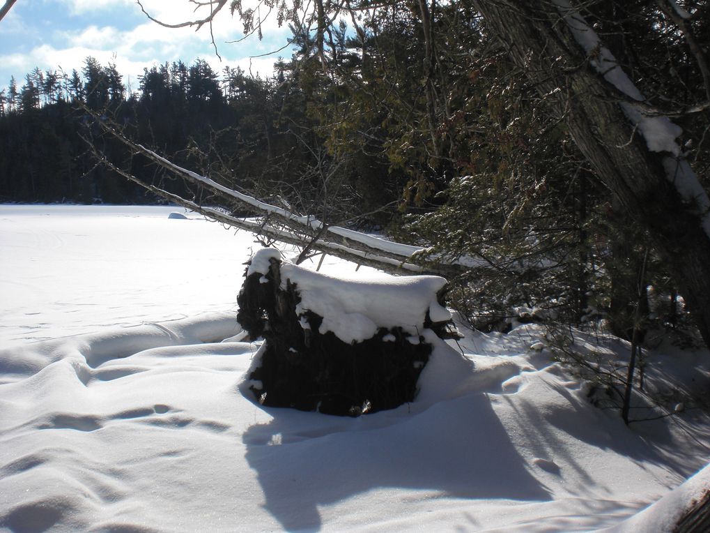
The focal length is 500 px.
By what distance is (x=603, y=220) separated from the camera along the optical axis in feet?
13.6

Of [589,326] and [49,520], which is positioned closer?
[49,520]

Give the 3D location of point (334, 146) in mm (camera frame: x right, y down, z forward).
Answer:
(-236, -1394, 5867)

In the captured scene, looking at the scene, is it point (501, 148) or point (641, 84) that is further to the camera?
point (641, 84)

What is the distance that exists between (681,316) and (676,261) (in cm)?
181

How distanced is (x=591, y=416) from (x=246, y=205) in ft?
14.7

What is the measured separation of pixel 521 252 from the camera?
526 centimetres

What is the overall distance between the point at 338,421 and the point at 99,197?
53850 mm

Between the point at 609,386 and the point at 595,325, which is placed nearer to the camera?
the point at 609,386

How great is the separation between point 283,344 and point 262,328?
0.21 meters

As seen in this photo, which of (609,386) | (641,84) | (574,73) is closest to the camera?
(574,73)

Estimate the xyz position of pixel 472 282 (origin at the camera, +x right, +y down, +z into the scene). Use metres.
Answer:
(1.30, 0.17, 5.59)

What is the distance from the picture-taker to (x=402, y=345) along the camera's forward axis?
376cm

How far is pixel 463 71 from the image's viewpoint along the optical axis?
441 cm

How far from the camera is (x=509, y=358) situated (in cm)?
435

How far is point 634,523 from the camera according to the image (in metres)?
1.42

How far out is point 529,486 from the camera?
272cm

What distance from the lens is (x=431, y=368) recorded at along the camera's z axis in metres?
3.72

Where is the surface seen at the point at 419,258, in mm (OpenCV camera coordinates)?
(670, -83, 5257)

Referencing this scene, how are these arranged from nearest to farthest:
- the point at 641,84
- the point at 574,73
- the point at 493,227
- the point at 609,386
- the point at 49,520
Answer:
1. the point at 49,520
2. the point at 574,73
3. the point at 609,386
4. the point at 641,84
5. the point at 493,227

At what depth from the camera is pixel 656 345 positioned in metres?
4.85

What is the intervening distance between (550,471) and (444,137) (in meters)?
2.41

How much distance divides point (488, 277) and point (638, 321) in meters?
2.09
